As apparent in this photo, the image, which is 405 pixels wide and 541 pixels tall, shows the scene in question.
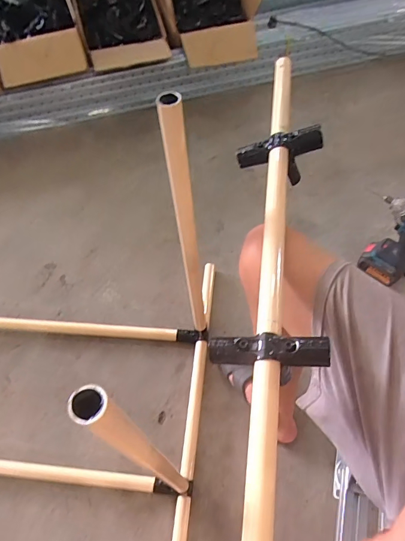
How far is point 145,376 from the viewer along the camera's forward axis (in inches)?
36.80

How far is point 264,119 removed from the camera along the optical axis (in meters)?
1.36

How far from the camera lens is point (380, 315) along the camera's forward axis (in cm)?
44.1

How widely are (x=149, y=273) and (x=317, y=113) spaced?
89.3 centimetres

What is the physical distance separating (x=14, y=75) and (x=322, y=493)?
56.92 inches

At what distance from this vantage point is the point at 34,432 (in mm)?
857

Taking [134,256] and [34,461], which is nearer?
[34,461]

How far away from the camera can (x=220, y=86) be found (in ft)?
5.02

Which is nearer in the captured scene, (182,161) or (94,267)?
(182,161)

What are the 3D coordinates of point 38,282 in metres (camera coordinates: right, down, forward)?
(-0.460, 0.037, 1.089)

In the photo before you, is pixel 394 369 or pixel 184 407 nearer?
pixel 394 369

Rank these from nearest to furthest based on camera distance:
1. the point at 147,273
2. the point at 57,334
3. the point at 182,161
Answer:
the point at 182,161 < the point at 57,334 < the point at 147,273

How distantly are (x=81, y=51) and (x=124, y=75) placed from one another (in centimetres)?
14.4

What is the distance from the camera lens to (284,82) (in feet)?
2.47

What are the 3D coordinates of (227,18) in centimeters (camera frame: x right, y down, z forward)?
(8.7, -85.2, 141.3)

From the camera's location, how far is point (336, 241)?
1.18 m

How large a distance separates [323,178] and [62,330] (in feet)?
3.16

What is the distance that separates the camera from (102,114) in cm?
146.6

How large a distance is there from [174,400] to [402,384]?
59.0 centimetres

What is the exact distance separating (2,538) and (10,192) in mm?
946

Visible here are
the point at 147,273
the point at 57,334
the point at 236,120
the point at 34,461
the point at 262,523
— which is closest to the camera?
the point at 262,523

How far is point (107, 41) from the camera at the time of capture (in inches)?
51.88

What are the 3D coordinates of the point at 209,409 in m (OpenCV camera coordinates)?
(0.017, 0.327, 0.884)
